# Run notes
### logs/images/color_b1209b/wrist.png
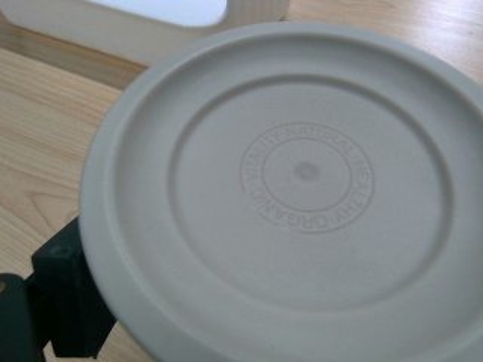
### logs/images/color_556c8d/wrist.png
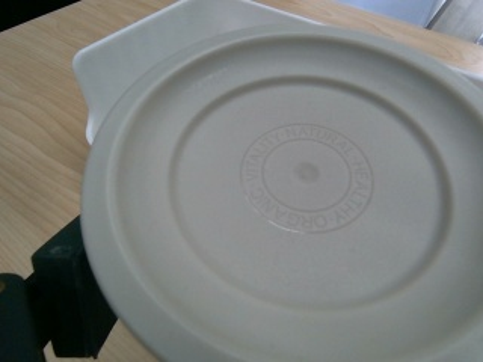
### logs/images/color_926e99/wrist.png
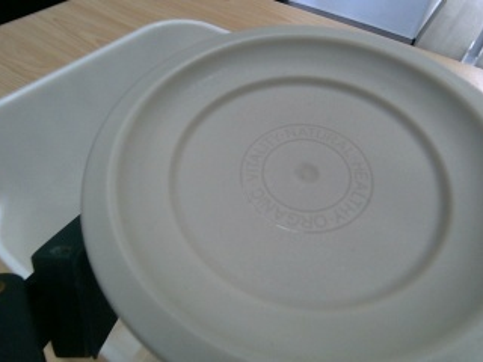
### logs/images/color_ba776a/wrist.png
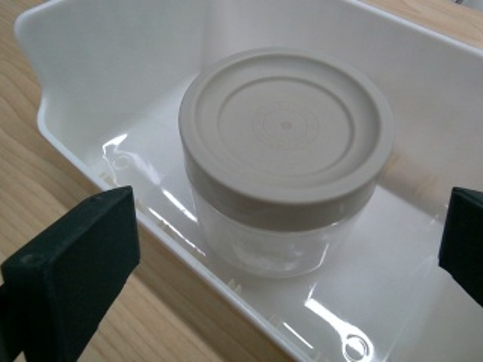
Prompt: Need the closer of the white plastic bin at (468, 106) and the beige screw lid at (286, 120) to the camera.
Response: The beige screw lid, it seems.

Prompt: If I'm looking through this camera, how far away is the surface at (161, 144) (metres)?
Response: 0.228 metres or so.

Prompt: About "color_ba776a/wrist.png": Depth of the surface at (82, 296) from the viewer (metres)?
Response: I'd say 0.070 metres.

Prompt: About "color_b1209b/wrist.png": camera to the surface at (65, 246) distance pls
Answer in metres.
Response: 0.068 metres from the camera.

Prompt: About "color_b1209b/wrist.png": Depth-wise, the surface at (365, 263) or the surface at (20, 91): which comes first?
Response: The surface at (365, 263) is closer.

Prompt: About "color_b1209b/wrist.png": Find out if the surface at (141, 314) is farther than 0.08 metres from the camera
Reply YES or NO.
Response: NO

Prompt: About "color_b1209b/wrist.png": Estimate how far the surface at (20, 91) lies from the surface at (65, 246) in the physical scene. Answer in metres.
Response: About 0.225 metres.

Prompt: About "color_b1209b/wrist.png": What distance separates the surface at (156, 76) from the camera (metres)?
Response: Maybe 0.084 metres.

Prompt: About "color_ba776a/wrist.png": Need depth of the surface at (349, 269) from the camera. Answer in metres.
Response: Approximately 0.176 metres.

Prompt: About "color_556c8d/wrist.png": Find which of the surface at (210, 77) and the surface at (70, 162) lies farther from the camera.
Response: That's the surface at (70, 162).

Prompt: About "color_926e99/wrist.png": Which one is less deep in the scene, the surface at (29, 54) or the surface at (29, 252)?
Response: The nearer one is the surface at (29, 252).

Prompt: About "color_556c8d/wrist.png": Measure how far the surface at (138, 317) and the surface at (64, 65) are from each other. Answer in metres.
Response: About 0.374 metres, straight-line.

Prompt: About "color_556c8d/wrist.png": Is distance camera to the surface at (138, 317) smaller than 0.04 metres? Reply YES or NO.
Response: NO

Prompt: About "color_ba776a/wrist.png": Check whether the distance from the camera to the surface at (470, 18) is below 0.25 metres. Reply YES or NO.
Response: NO

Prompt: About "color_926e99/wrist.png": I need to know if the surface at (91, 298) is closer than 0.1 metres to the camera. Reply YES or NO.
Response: YES

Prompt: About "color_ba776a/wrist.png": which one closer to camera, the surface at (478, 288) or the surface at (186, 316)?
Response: Closer: the surface at (478, 288)

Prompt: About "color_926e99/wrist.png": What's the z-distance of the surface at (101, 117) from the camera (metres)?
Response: About 0.176 metres.

